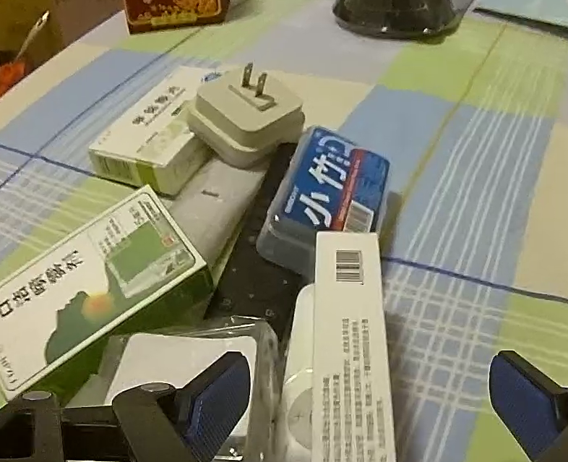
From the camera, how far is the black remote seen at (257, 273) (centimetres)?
27.0
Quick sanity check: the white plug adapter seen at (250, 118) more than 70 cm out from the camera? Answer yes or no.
No.
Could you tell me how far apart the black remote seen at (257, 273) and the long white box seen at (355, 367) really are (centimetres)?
10.2
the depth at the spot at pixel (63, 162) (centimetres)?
39.0
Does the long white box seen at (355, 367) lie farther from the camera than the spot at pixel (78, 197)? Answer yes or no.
No.
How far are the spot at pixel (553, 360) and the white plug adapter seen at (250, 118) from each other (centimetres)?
22.1
